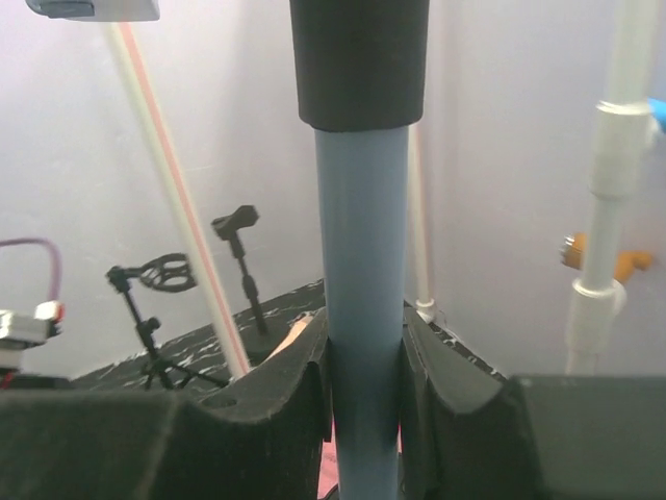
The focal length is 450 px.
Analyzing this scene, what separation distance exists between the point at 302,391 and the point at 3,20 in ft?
3.012

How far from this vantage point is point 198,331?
0.995 metres

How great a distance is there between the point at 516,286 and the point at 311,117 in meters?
0.622

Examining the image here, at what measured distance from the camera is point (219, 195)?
3.205ft

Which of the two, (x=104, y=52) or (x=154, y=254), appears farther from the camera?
(x=154, y=254)

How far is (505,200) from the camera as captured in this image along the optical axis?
610 mm

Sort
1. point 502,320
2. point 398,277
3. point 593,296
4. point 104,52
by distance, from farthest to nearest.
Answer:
point 104,52 → point 502,320 → point 593,296 → point 398,277

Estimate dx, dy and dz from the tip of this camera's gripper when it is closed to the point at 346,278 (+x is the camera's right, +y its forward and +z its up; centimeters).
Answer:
(-0.9, -4.9, 1.4)

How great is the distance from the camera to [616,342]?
20.00 inches

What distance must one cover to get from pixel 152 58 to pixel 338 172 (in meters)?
0.885

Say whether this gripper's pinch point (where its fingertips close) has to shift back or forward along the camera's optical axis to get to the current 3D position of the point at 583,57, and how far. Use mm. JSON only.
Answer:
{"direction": "forward", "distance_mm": 294}

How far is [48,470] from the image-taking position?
32mm

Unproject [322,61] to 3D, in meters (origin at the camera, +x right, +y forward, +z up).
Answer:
(-0.002, 0.081, 0.033)

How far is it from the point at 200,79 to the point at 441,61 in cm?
47.9

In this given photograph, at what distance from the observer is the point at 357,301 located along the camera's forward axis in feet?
0.332

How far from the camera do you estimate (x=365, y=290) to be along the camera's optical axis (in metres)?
0.099

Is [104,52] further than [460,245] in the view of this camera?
Yes

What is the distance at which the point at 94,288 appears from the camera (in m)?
0.942

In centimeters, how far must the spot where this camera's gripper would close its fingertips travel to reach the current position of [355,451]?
4.5

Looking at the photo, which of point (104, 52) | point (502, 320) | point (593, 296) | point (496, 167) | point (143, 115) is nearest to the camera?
point (593, 296)

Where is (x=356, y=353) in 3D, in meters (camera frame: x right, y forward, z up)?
(0.006, 0.107, -0.025)

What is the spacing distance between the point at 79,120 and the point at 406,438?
894 millimetres

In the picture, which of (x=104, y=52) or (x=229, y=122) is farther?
(x=229, y=122)

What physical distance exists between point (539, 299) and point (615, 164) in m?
0.336

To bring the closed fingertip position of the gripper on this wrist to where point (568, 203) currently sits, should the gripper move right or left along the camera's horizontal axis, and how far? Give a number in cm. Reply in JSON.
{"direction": "right", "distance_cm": 26.8}

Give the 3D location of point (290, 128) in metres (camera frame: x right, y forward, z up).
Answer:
(-0.089, 0.991, 0.262)

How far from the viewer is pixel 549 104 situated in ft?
1.627
